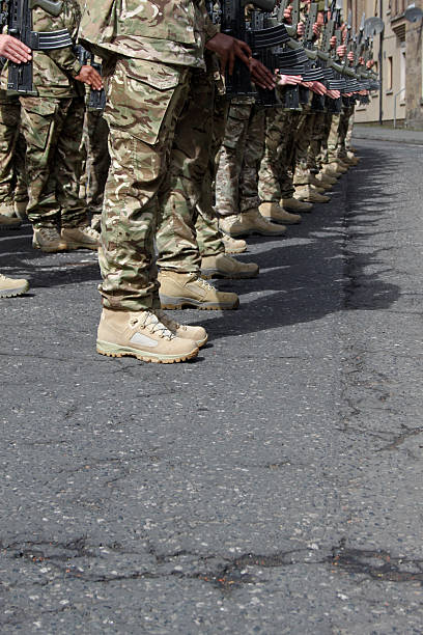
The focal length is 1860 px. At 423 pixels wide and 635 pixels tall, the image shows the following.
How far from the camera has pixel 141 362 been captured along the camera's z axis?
6.93 metres

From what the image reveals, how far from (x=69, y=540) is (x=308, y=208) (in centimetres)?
1377

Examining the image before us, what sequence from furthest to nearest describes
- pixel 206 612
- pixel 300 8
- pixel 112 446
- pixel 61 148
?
1. pixel 300 8
2. pixel 61 148
3. pixel 112 446
4. pixel 206 612

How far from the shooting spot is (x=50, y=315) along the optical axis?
28.1ft

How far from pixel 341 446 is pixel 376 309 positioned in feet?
12.7

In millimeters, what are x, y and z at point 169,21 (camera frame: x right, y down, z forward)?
(-145, -1025, 6449)

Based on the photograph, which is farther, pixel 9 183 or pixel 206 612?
pixel 9 183

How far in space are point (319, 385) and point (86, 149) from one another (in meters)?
8.92

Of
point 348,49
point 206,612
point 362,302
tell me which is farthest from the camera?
point 348,49

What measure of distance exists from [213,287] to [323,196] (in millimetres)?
11519

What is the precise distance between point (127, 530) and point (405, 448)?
1.22 metres

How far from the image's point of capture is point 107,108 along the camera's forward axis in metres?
6.78

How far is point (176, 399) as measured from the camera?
596cm

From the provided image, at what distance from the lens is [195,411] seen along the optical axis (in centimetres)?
573

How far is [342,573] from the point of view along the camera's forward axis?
3719 mm

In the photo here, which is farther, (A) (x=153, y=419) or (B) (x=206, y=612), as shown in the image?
(A) (x=153, y=419)

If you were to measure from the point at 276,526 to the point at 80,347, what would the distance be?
334cm

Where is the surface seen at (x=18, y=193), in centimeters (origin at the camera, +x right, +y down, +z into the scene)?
(-161, -103, 1550)

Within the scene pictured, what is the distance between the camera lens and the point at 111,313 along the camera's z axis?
7.02m

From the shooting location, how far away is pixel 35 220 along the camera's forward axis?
477 inches

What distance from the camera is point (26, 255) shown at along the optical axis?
39.7 feet

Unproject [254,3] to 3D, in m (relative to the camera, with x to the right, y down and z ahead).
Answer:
(0.23, -1.65, 9.81)

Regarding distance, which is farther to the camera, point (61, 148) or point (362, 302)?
point (61, 148)
